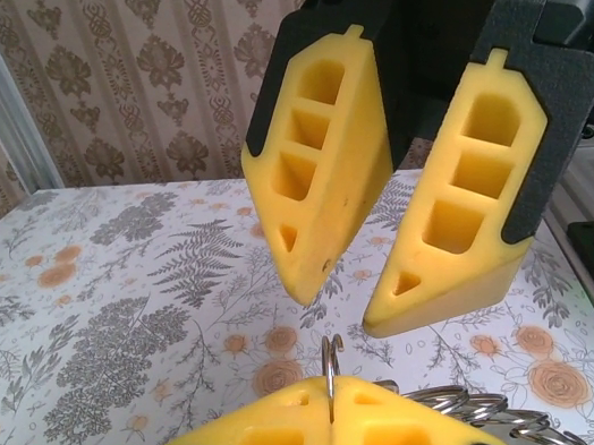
### Is point (586,308) set back farther from the camera than point (2,154)? (yes/no)
No.

### Is point (314,45) set back farther from the camera than point (251,367)? (yes/no)
No.

### Is point (81,174) set back farther from the camera than point (491,272)? (yes/no)
Yes.

### What is the Euclidean distance between point (133,148) and point (586,308) (mm)?
About 645 millimeters.

### What distance separates point (133,148) from the camera (mm)?
About 713 millimeters.

### Estimate the real-world distance between point (314,45) and point (81,174). Give it in mm.
About 745 millimeters.

### What's the length of the vector from point (251,367) to point (491,272) (mm)?
About 294 millimeters.

